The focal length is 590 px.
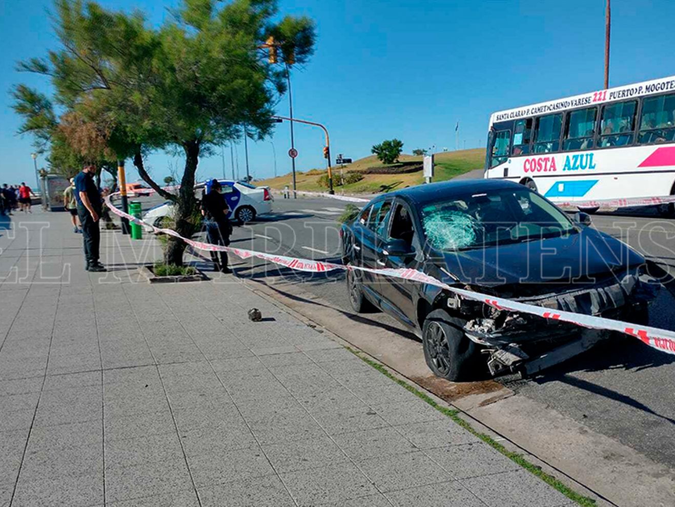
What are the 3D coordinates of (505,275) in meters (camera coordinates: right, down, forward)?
(1.35, 0.17, 4.67)

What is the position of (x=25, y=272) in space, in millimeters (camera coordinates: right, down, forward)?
(-5940, 367, 11299)

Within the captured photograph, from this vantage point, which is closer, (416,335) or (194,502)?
(194,502)

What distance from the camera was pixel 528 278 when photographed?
181 inches

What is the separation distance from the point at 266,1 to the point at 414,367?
20.3ft

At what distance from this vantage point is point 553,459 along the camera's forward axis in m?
3.68

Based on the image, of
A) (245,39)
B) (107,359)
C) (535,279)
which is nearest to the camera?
(535,279)

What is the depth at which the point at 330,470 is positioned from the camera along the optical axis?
140 inches

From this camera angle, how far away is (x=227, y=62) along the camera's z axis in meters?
8.33

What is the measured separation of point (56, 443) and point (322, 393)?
77.0 inches

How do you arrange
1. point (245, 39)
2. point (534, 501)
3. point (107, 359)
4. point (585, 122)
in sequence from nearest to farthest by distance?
point (534, 501), point (107, 359), point (245, 39), point (585, 122)

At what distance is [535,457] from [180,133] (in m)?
6.91

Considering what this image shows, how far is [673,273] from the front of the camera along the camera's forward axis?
202 inches

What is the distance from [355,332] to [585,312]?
301 cm

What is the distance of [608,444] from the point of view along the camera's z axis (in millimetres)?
3802

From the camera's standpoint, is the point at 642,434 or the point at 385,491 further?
the point at 642,434

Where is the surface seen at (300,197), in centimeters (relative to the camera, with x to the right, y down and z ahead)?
(-285, -425, 4493)

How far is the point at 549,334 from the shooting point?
178 inches

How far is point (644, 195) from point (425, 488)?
14694 mm

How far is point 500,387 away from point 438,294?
91cm

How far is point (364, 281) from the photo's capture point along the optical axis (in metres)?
7.14

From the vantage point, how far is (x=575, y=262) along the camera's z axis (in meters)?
4.80

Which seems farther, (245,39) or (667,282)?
(245,39)
